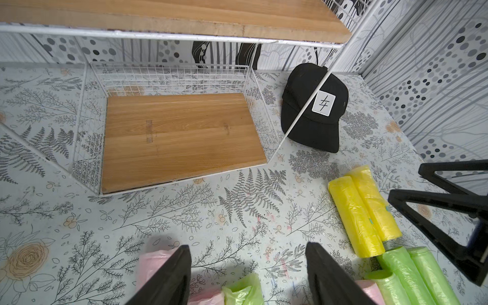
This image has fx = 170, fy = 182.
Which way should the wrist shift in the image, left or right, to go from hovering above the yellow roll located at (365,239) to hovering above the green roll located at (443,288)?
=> right
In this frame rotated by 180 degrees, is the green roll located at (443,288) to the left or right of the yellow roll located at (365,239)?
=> left
